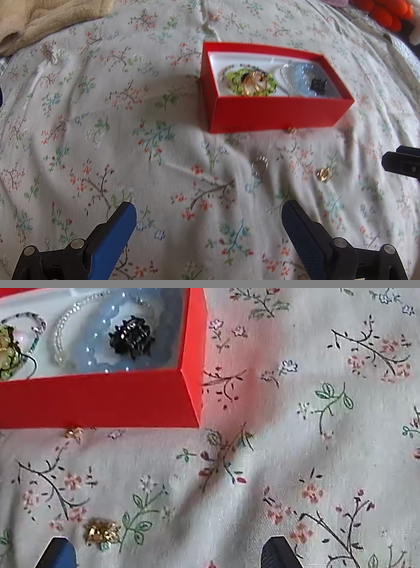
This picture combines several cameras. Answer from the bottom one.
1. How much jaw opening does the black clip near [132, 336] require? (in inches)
1.0 inches.
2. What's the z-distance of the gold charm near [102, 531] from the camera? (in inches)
7.9 inches.
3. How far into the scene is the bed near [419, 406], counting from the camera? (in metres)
0.174 metres.
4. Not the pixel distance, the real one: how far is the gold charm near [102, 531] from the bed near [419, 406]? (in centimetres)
19.6 centimetres.
